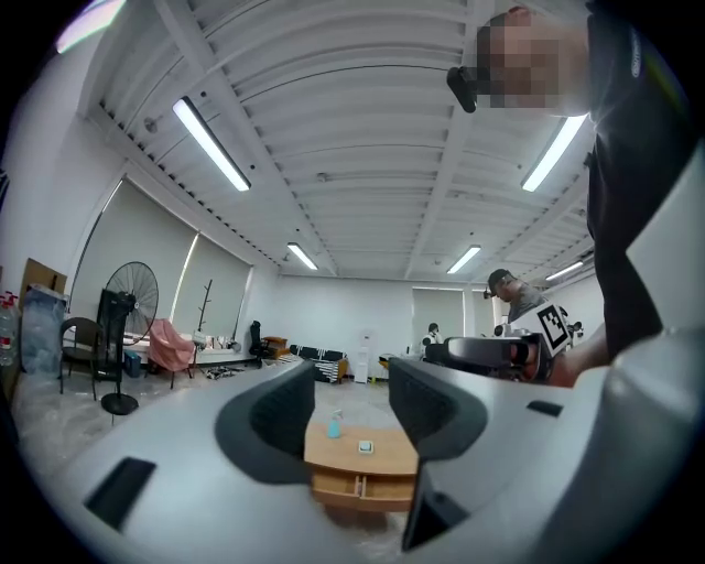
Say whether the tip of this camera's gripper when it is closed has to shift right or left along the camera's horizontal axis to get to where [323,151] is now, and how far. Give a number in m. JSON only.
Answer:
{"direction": "left", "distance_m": 0.324}

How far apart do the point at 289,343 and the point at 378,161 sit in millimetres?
4508

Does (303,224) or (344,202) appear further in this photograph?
(303,224)

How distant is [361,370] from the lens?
11.823 ft

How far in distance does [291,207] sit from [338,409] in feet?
9.83

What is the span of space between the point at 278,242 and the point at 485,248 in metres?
4.36

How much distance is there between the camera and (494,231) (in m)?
2.27

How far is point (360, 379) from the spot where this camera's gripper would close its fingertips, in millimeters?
4107

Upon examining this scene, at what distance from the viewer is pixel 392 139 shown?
127.1 centimetres

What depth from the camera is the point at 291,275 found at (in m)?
4.89

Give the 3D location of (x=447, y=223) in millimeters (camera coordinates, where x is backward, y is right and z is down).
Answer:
(-2318, 1468, -897)

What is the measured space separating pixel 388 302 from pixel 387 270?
0.86 meters

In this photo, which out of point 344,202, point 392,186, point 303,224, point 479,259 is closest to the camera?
point 392,186

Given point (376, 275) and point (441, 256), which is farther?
point (376, 275)

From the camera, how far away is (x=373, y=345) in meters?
4.01

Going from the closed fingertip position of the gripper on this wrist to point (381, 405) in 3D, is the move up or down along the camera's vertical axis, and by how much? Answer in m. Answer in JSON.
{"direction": "down", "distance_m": 2.000}

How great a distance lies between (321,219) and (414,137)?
5.951 feet

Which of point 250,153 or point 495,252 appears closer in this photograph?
point 250,153

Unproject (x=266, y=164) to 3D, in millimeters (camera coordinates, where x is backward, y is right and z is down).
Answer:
(-1483, -963, -1274)

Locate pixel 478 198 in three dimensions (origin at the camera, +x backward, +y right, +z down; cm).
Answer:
(-173.4, 162.5, -106.4)

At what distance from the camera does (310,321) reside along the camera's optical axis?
4.38m

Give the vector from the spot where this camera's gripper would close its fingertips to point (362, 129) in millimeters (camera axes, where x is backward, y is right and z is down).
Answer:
(-1100, 77, -1440)

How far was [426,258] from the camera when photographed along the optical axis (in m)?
3.51

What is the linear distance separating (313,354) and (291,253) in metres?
2.63

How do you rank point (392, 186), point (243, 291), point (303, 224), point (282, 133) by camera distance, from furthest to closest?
point (243, 291) → point (303, 224) → point (392, 186) → point (282, 133)

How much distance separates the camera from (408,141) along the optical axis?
1.27m

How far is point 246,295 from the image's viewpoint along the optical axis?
3757 millimetres
